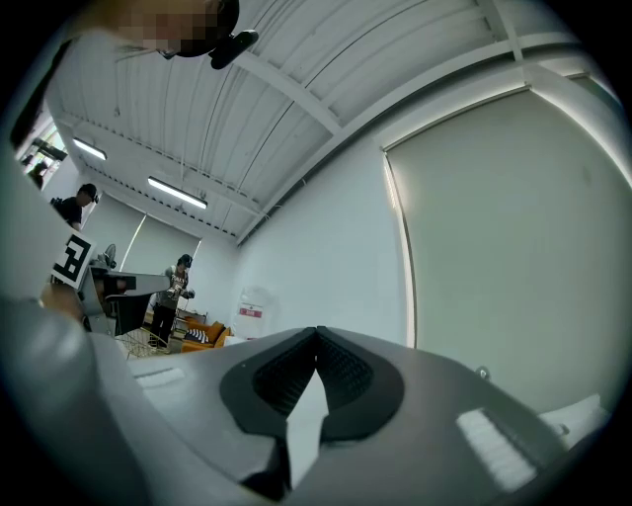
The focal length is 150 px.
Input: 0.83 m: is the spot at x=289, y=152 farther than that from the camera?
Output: Yes.
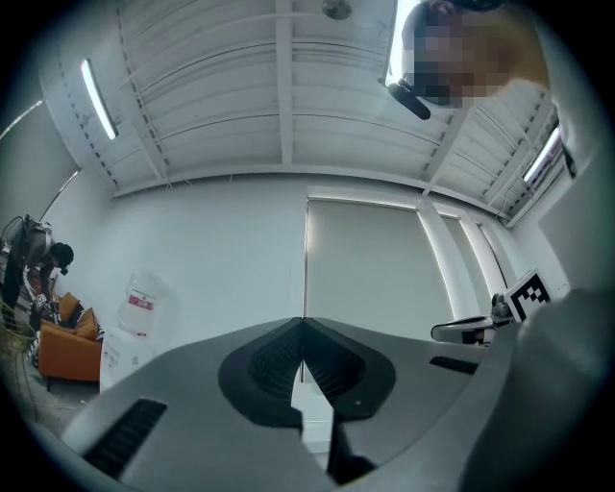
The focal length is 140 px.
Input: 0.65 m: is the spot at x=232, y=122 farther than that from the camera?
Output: Yes.
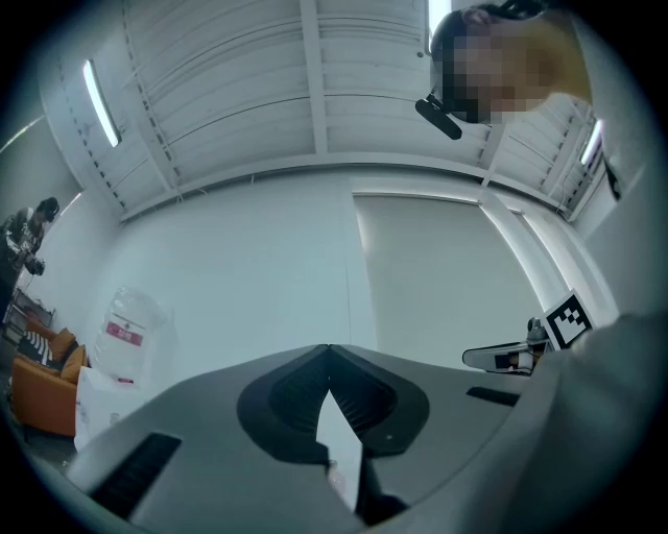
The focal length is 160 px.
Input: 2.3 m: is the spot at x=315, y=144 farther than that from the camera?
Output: No.
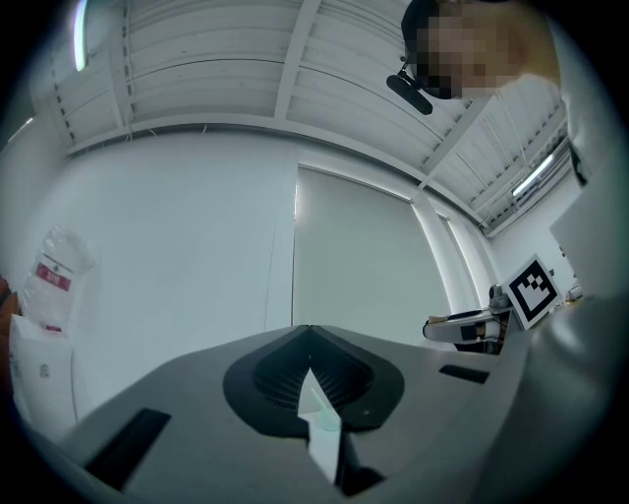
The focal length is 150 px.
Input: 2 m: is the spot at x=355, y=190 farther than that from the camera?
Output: No.
